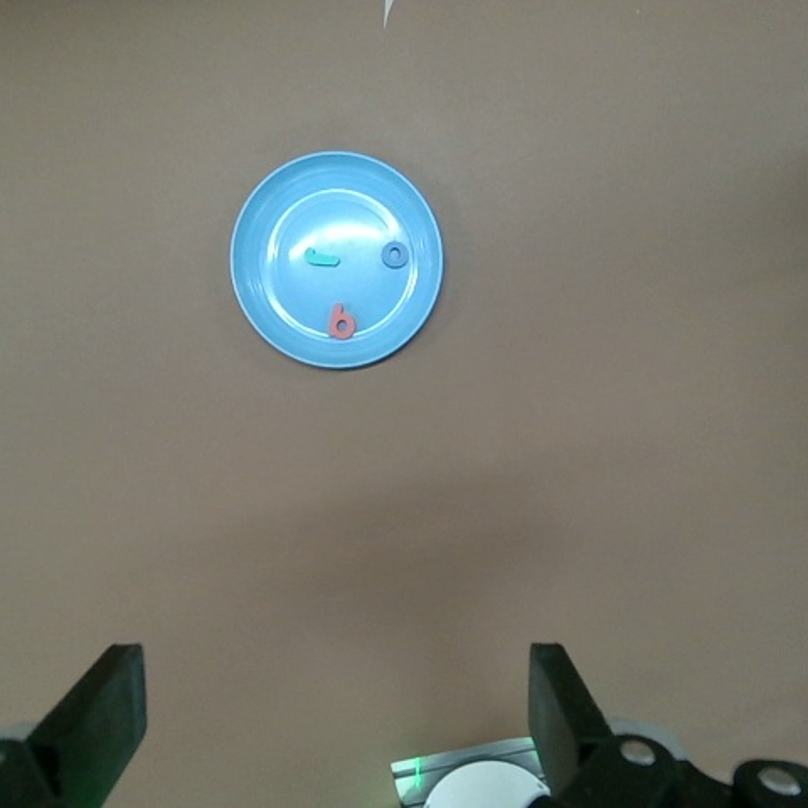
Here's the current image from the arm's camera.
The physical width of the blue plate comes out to 196 millimeters.
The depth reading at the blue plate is 621 millimeters.
